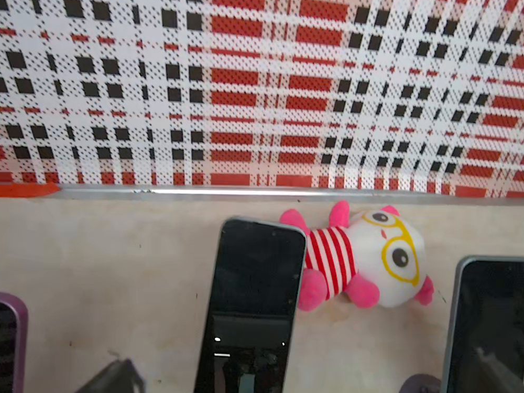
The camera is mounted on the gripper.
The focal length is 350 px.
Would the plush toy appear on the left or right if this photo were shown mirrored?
left
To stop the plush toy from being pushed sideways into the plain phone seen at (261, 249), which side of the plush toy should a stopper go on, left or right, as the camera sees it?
left
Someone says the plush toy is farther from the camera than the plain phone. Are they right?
yes
